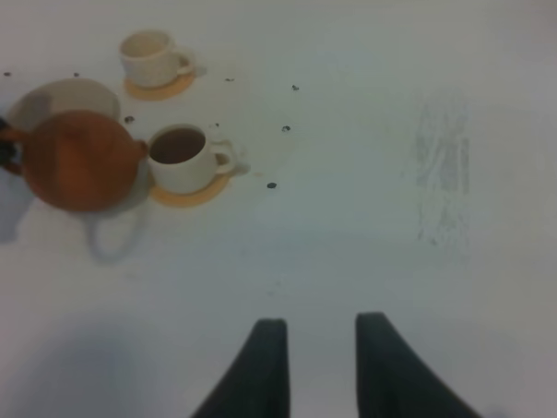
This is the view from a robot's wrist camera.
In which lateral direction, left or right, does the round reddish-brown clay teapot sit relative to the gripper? Left
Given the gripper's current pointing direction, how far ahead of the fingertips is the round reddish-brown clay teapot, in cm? 28.6 cm
